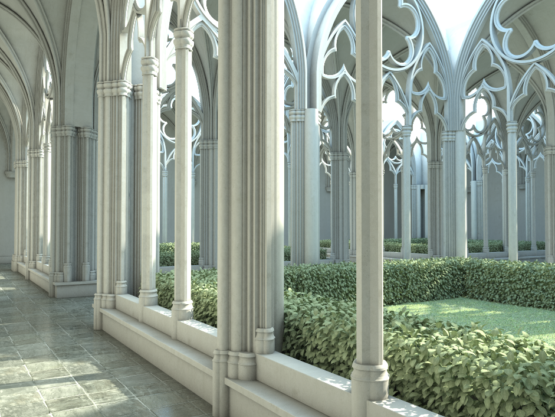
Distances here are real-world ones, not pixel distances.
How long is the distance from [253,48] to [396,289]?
736 cm

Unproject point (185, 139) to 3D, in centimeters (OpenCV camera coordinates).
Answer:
(-110, -82, 626)

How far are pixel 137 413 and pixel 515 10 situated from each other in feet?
42.3

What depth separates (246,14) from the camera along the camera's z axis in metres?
4.75

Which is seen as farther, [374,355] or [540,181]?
[540,181]

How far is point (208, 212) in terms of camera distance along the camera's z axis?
47.8 feet

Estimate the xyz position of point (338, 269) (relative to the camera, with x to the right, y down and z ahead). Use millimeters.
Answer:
(1173, 1166, 9973)

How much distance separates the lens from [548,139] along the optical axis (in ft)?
51.4

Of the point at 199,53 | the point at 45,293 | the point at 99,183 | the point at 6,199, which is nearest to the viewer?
the point at 99,183

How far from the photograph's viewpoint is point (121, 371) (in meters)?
6.12

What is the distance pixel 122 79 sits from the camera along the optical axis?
28.2ft

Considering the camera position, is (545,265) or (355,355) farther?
(545,265)

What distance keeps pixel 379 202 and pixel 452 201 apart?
1037cm

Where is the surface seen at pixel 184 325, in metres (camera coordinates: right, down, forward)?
(-1.06, 1.34, 5.96)

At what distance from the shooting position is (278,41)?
496cm

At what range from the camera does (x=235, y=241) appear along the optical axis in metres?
4.68

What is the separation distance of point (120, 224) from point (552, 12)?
1282 centimetres

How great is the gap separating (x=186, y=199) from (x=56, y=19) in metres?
8.31

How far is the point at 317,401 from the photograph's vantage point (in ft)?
12.5

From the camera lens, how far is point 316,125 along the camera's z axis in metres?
10.6

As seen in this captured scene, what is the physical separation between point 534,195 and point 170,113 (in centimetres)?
1768

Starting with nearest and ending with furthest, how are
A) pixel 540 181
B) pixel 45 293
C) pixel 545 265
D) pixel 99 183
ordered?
pixel 99 183, pixel 545 265, pixel 45 293, pixel 540 181

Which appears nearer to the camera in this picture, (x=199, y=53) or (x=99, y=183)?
(x=99, y=183)
